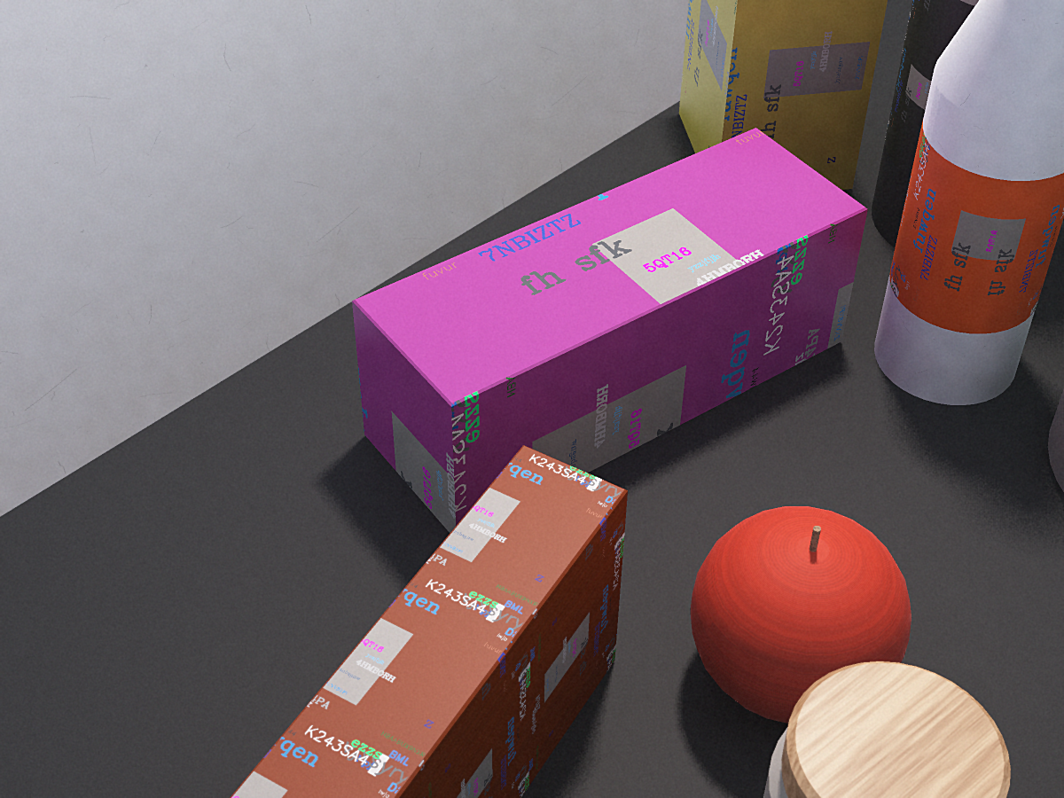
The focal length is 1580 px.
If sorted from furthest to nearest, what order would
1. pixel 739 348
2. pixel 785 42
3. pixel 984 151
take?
pixel 785 42, pixel 739 348, pixel 984 151

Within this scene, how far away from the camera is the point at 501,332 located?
1.897 ft

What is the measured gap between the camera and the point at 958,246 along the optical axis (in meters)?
0.603

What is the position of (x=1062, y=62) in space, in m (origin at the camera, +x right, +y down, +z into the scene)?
(0.185, -0.117, 0.552)

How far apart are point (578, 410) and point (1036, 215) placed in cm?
18.5

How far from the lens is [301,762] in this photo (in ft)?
1.402

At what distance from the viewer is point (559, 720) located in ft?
1.733

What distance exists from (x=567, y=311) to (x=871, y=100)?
0.307m

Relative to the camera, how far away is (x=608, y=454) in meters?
0.628

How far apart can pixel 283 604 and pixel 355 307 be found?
4.44 inches

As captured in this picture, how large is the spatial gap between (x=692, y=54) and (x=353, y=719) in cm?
43.6

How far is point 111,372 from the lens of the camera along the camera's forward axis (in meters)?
1.135

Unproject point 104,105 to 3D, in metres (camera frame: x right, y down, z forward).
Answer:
(-0.273, -0.187, 1.008)

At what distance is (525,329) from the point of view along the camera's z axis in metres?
0.579

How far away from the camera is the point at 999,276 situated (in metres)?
0.609

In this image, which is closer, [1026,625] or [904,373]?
[1026,625]

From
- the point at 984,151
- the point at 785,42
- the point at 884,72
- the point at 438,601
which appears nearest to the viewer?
the point at 438,601

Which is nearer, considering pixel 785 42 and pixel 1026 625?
pixel 1026 625

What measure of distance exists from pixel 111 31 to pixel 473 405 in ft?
1.772

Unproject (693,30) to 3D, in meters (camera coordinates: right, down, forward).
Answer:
(0.077, -0.176, 0.758)

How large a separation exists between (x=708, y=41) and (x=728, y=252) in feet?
0.532

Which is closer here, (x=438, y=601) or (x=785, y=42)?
(x=438, y=601)

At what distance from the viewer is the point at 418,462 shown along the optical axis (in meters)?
0.602
